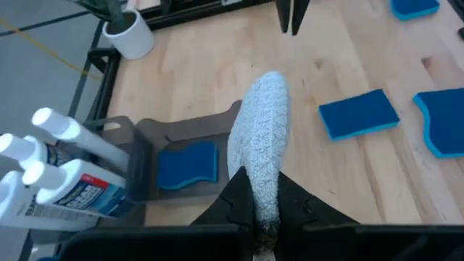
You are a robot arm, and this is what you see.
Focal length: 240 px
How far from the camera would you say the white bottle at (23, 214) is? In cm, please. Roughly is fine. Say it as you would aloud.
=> Twenty-nine centimetres.
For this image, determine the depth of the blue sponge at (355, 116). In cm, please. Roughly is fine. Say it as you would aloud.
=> Thirty-seven centimetres.
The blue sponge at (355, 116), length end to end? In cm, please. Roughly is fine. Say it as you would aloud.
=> Eleven centimetres.
